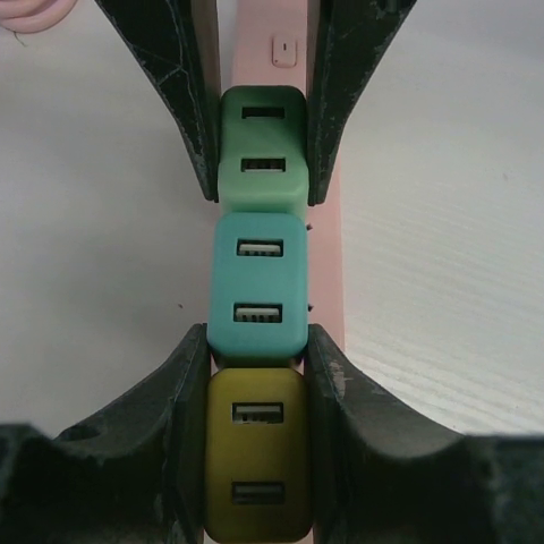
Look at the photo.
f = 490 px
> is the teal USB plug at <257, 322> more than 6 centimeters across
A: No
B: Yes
A
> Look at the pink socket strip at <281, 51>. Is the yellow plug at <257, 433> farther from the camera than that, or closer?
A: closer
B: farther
A
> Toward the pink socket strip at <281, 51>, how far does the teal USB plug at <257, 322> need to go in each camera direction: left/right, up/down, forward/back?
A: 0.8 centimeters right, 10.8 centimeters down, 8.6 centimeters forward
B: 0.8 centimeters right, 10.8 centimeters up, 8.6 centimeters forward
B
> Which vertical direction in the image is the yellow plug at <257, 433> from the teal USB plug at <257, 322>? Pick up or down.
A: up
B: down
B
